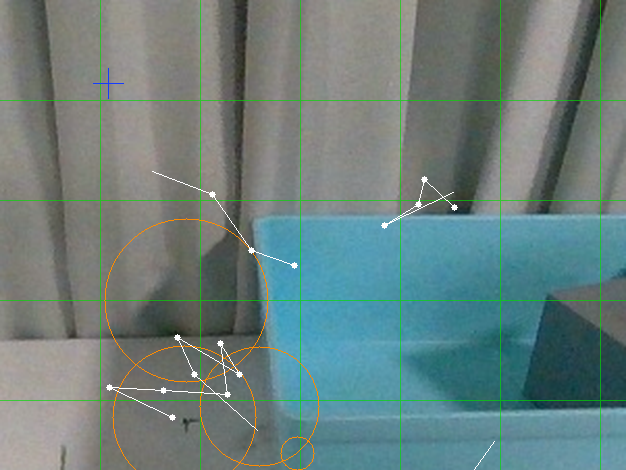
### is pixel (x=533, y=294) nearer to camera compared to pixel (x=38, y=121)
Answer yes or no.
no

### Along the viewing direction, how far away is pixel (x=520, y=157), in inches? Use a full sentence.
Seen from the camera, pixel (x=520, y=157) lies at a depth of 23.6 in.

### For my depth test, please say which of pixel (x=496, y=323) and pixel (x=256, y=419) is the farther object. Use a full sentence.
Comparing pixel (x=256, y=419) and pixel (x=496, y=323), the more distant object is pixel (x=496, y=323).

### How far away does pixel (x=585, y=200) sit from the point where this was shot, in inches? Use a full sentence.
Pixel (x=585, y=200) appears at a camera distance of 24.2 in.

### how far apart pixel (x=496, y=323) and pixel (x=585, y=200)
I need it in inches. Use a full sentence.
Pixel (x=496, y=323) and pixel (x=585, y=200) sit about 4.2 in from each other.

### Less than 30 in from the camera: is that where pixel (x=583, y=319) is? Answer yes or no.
yes

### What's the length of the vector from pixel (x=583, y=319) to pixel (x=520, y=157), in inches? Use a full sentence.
The distance separating pixel (x=583, y=319) and pixel (x=520, y=157) is roughly 5.4 in.

